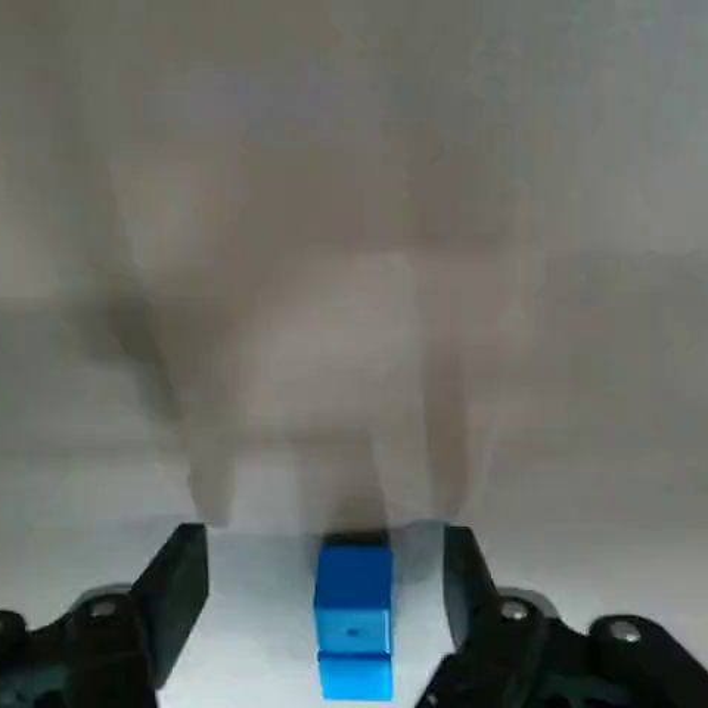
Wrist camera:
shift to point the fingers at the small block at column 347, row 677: Right 0.01 m and down 0.03 m.
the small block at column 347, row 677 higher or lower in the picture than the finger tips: Lower.
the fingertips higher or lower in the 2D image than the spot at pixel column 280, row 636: Higher.
